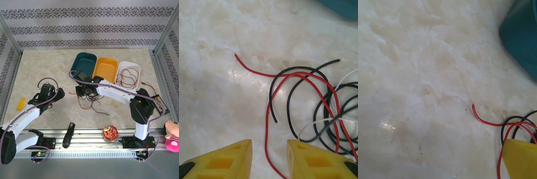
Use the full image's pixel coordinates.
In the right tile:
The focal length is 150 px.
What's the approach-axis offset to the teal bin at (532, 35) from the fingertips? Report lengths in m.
0.141 metres
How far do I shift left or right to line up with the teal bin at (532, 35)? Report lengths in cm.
Right by 13.8 centimetres
